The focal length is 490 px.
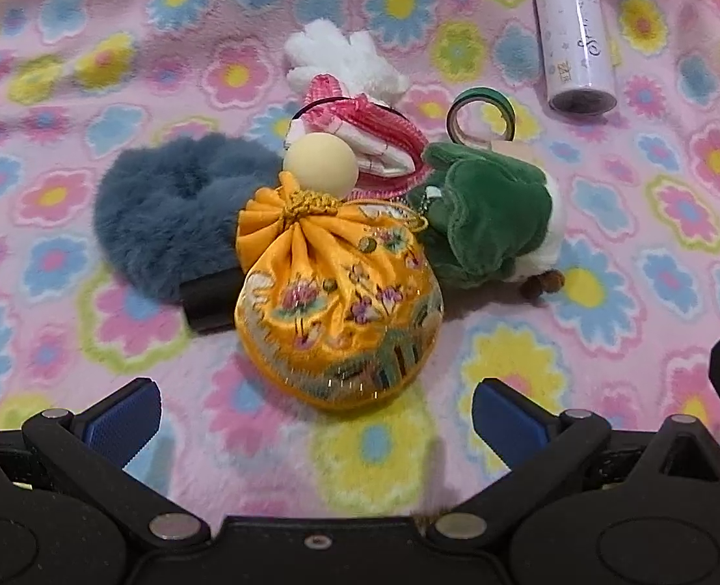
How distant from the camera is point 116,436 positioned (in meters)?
0.106

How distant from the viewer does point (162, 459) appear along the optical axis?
0.175 metres

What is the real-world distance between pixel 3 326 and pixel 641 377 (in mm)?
324

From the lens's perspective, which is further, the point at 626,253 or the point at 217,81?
the point at 217,81

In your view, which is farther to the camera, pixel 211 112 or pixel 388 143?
pixel 211 112

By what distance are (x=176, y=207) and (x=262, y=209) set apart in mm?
59

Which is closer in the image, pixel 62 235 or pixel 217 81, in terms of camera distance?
pixel 62 235

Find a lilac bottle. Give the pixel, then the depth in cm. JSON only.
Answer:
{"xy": [573, 22], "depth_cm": 33.5}

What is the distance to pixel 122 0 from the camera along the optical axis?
324mm

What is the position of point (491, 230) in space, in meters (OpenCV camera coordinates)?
(0.051, -0.024, 0.182)

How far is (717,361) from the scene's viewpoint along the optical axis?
0.100 meters

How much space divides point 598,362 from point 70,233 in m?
0.292

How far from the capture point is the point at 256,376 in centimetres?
19.4

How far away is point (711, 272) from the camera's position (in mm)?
254

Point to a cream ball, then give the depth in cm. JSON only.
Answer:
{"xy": [319, 163], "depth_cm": 23.2}

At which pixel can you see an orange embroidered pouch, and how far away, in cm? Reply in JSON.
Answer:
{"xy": [339, 302], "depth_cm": 16.4}

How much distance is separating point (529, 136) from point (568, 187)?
0.217 ft

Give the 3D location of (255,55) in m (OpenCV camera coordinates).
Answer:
(-0.083, -0.195, 0.358)

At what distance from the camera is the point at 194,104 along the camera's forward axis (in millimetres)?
342

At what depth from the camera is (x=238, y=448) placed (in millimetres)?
178

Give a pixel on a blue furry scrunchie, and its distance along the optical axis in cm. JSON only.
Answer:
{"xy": [170, 224], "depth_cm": 20.9}
